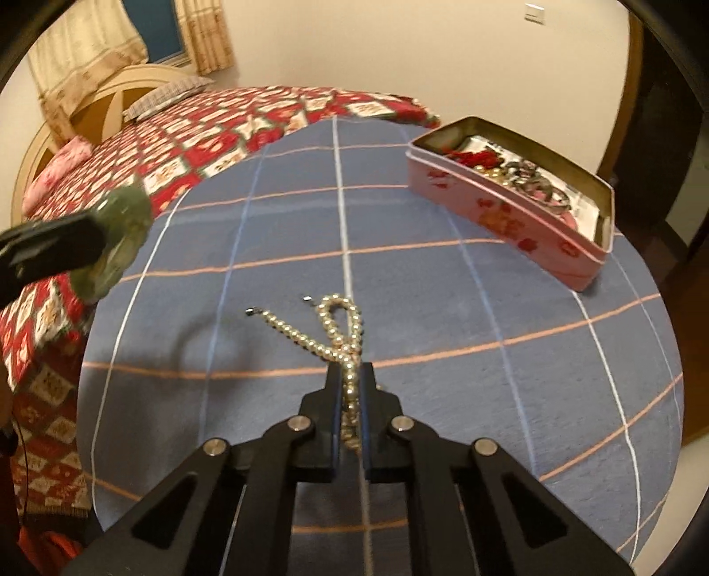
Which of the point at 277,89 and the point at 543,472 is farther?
the point at 277,89

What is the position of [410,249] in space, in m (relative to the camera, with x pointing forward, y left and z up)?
(0.195, -0.048, 0.039)

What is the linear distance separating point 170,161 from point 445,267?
45.5 centimetres

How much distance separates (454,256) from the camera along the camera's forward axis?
18.8 centimetres

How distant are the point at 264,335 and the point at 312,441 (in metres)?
0.10

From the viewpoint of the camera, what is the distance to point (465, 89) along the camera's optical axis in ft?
3.03

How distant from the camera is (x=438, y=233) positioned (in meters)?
0.20

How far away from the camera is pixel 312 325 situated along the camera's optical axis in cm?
16.4

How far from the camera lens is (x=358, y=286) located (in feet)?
0.59

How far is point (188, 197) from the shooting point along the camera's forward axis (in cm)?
25.3

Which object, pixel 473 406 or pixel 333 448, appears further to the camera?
pixel 473 406

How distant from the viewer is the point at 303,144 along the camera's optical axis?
29.8 cm

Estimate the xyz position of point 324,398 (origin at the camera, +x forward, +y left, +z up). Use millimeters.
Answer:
(91, 8, -34)

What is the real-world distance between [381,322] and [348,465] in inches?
3.33

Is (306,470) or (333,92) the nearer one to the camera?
(306,470)

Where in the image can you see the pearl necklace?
(333,332)

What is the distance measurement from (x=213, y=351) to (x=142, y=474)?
3.89 inches

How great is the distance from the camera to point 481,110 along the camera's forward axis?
0.95 m
